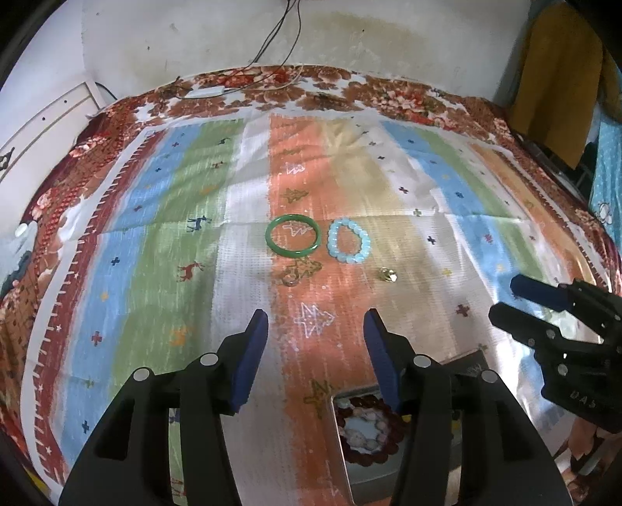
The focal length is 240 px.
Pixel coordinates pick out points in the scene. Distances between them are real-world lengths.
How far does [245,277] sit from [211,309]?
55 mm

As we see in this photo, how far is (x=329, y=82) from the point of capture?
71.1cm

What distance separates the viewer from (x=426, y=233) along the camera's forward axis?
336 mm

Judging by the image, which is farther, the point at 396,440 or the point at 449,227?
the point at 449,227

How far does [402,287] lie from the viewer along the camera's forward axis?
278 mm

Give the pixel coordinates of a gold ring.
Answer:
[388, 274]

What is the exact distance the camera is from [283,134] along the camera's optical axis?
48.3cm

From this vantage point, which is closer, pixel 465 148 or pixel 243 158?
pixel 243 158

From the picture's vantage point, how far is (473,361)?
157 millimetres

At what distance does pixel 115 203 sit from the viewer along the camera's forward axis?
0.323 metres

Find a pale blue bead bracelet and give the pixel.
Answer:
(349, 241)

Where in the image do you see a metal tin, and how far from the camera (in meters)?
[334,436], 0.167 meters

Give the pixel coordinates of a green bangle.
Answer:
(292, 240)

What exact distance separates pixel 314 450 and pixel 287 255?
21.8cm

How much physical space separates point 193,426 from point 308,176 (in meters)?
0.394

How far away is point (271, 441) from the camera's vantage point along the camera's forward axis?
0.527 feet

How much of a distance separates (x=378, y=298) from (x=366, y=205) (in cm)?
15.8

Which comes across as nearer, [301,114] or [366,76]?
[301,114]

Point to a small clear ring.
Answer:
(290,279)

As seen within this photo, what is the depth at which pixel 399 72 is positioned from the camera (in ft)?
2.573

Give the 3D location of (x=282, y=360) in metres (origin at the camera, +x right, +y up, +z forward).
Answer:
(-0.032, -0.099, 0.212)

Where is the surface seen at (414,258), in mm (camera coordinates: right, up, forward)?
(136, -2, 308)
